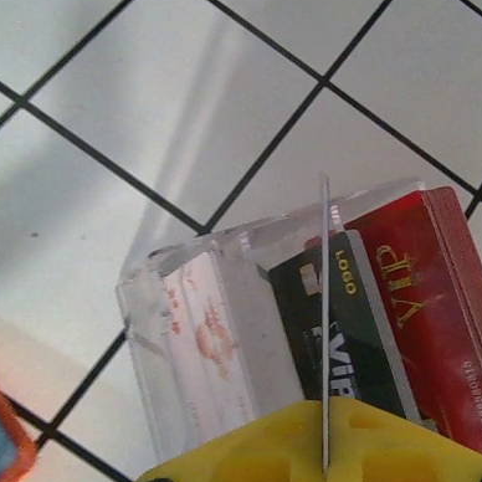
Query: What is the depth gap between the gripper fingertips and the dark grey VIP card near [368, 373], along the approach direction only? Answer in centimetres.
Result: 5.7cm
Query: I need to line up with the dark grey VIP card near [368, 373]. How far sideways? Answer in centimetres.
Result: right: 1.6cm
